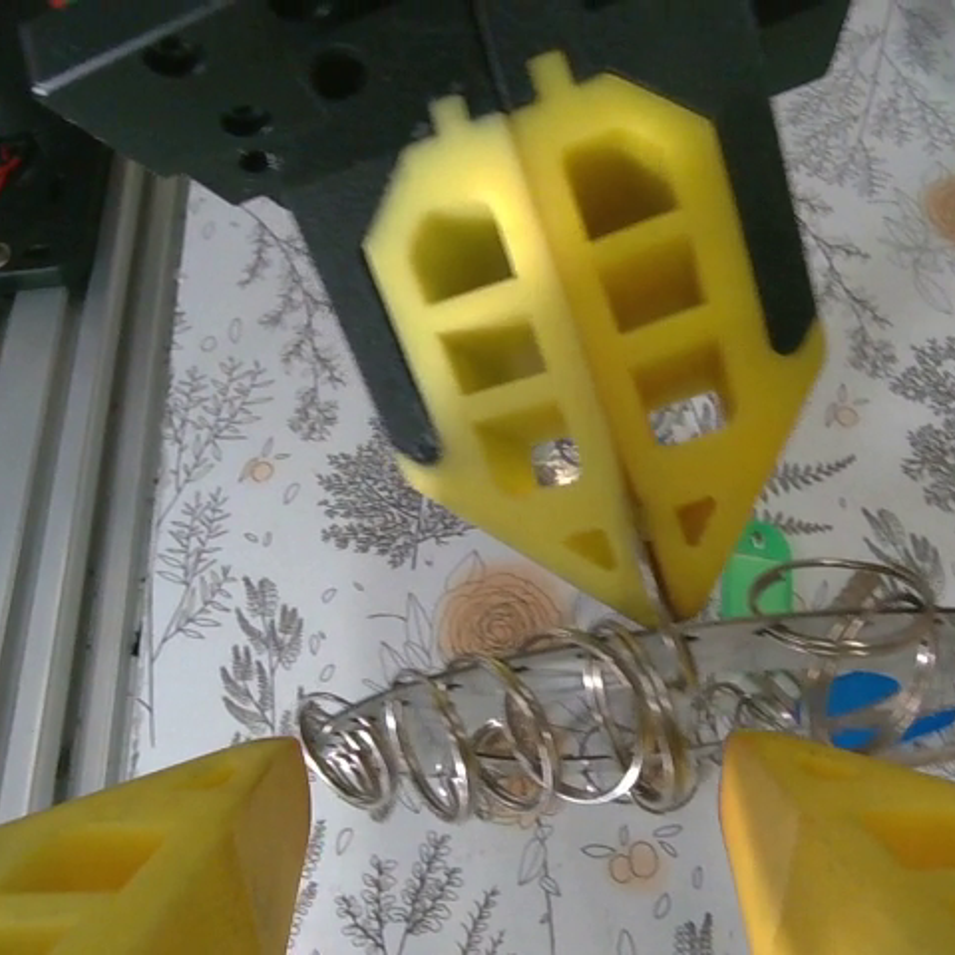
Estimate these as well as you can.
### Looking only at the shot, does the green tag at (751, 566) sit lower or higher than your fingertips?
The green tag at (751, 566) is higher in the shot.

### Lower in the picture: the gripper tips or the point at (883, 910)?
In the picture, the point at (883, 910) appears lower than the gripper tips.

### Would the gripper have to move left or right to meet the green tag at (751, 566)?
I'd say right.

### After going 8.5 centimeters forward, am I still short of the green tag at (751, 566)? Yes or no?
Yes.

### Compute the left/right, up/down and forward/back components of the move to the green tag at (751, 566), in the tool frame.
It's 7.7 centimeters to the right, 5.6 centimeters down and 13.8 centimeters forward.

